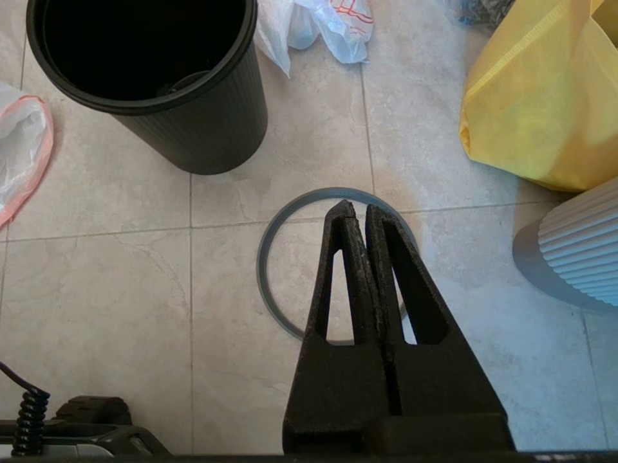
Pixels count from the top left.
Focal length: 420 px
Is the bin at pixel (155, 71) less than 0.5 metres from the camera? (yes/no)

no

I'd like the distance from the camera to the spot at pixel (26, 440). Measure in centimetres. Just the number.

37.7

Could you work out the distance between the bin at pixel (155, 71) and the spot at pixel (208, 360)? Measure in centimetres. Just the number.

47.2

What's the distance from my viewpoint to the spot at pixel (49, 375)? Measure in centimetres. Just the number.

65.2

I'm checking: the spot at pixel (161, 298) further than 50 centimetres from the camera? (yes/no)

yes

